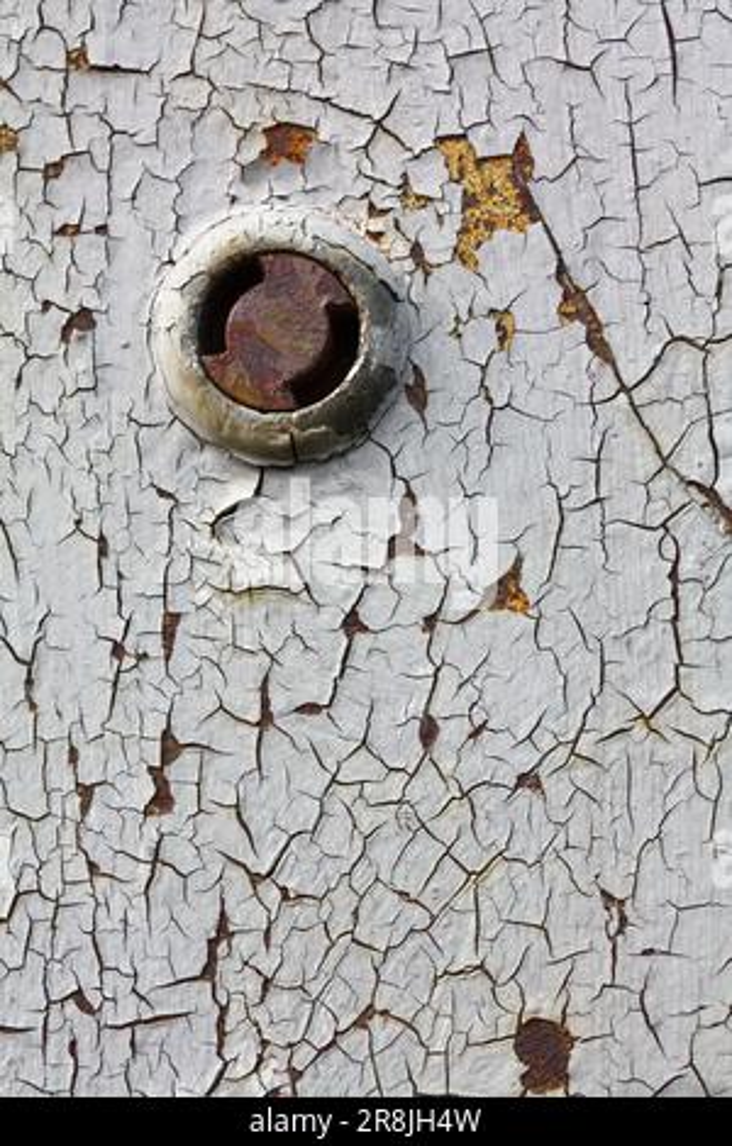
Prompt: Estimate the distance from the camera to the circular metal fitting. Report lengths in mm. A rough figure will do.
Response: 355

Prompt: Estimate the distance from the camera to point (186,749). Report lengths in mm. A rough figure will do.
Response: 361

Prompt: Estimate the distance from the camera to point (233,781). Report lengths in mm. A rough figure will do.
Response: 360

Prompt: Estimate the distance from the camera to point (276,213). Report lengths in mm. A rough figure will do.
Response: 361

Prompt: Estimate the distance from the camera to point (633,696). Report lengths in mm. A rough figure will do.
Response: 359

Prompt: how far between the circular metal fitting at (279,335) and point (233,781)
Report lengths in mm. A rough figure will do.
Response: 54

